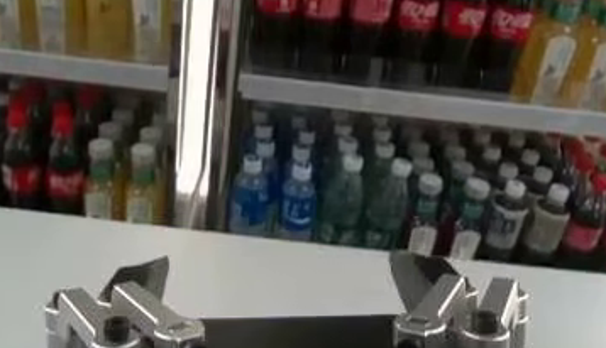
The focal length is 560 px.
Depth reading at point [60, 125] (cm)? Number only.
88.4
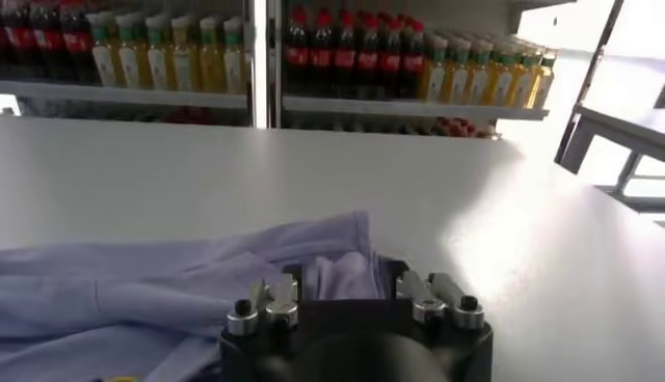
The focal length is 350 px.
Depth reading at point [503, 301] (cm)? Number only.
26.2
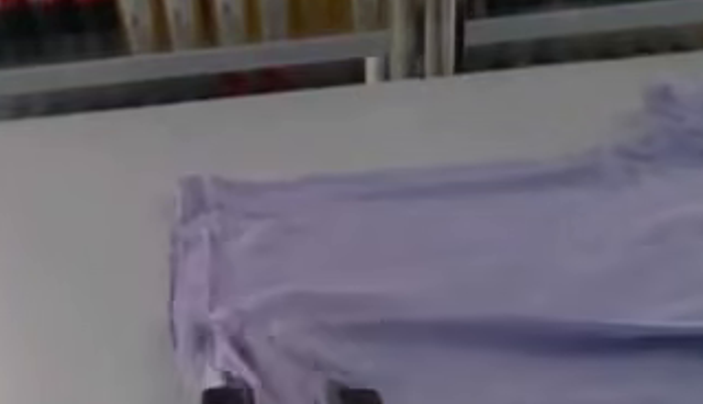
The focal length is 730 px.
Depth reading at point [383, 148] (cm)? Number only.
54.2
